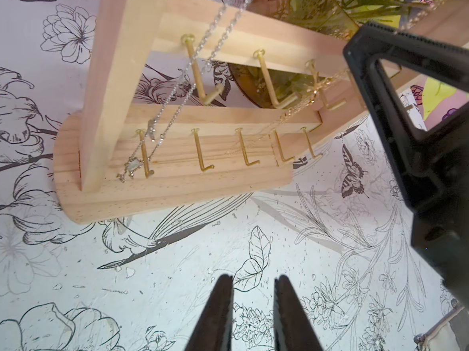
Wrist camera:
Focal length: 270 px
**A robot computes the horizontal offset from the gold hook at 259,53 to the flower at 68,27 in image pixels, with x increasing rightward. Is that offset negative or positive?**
negative

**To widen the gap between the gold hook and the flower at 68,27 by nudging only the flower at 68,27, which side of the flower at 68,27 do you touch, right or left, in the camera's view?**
right

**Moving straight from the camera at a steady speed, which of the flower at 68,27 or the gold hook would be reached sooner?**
the gold hook

